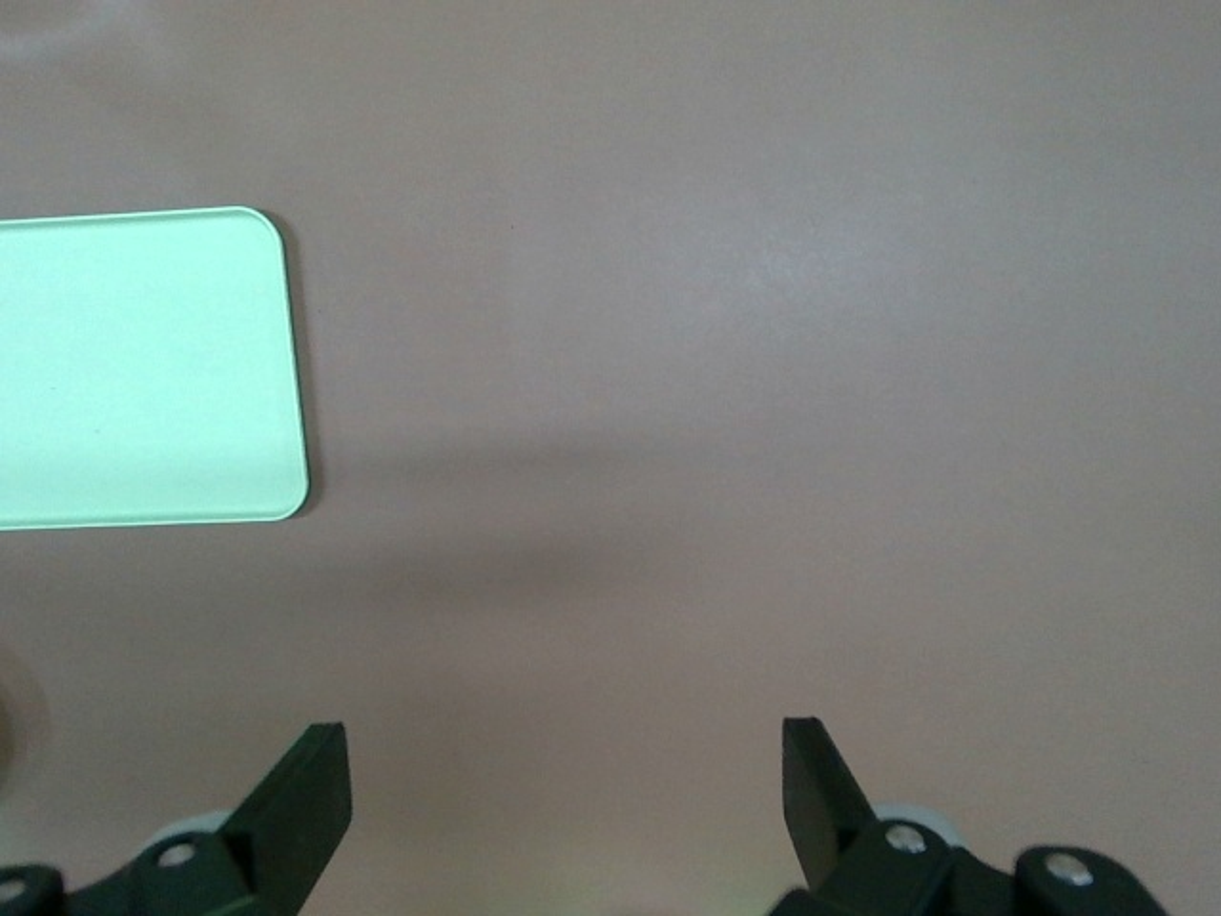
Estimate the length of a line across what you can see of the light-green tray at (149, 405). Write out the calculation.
Actual span ≈ 26.9 cm
Edges: (143, 215), (155, 524)
Span in the image = √((155 − 143)² + (524 − 215)²) = 309 px
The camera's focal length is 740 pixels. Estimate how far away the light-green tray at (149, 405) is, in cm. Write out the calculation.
Depth = focal length × actual span ÷ span in the image = 740 × 26.9 ÷ 309 = 64.4 cm
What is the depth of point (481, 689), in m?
0.673
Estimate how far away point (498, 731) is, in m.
0.679
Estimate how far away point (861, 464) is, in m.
0.617
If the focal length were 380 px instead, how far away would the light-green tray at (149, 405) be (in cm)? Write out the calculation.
Depth = focal length × actual span ÷ span in the image = 380 × 26.9 ÷ 309 = 33.1 cm
